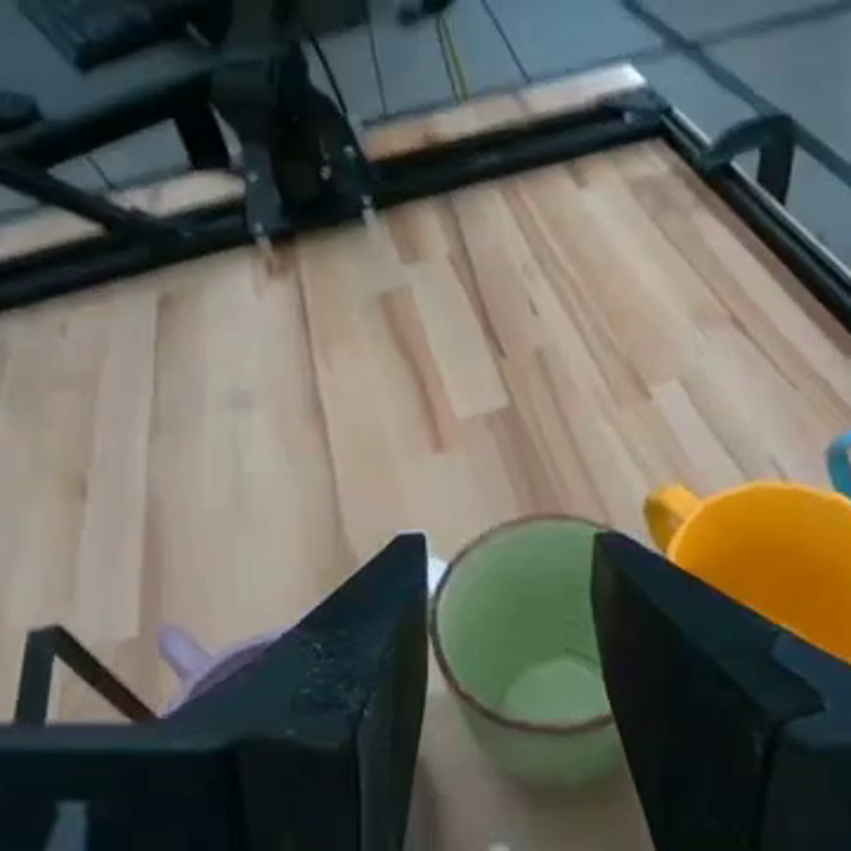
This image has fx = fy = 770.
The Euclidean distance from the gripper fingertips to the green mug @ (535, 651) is 11 inches.
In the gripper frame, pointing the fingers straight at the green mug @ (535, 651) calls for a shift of 1 inch to the right and 7 inches down.
